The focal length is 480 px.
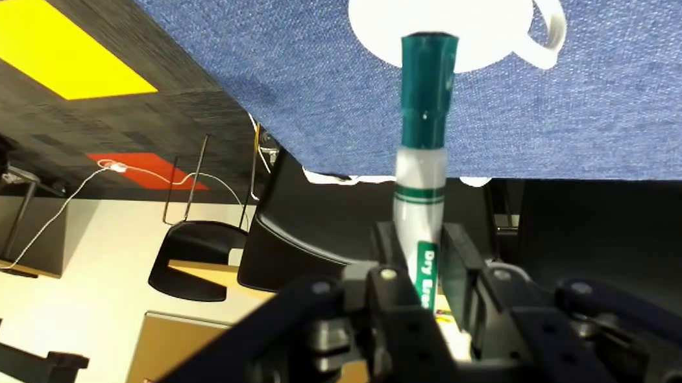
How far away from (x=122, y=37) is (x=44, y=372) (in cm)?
162.3

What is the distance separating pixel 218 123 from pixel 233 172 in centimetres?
68.8

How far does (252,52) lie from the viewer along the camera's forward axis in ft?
1.513

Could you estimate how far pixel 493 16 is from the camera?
24.4 centimetres

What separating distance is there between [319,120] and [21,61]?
2.099m

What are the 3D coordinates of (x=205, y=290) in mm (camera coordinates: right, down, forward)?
(-767, 558, 2662)

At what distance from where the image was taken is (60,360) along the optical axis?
1.500ft

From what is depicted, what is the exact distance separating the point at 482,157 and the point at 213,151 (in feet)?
7.589

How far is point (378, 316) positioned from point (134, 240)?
389.2 centimetres

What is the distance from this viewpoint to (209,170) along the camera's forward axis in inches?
120.11

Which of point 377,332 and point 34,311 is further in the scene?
point 34,311

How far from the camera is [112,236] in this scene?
12.246ft

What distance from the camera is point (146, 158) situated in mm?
3032

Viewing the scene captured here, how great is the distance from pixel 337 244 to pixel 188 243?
202.8cm

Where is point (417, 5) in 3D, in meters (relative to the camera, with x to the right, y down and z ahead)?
(0.039, -0.094, 0.244)

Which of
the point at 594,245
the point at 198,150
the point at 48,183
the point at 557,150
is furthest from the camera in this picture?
the point at 48,183

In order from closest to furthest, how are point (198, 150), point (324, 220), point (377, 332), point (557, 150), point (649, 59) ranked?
point (377, 332), point (649, 59), point (557, 150), point (324, 220), point (198, 150)

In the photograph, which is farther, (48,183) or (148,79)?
(48,183)

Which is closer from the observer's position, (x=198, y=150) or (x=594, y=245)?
(x=594, y=245)

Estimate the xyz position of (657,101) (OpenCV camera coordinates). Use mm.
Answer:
(285, -81, 439)

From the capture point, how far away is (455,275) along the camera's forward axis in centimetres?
14.1

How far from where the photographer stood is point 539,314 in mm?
103

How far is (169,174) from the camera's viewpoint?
3259mm
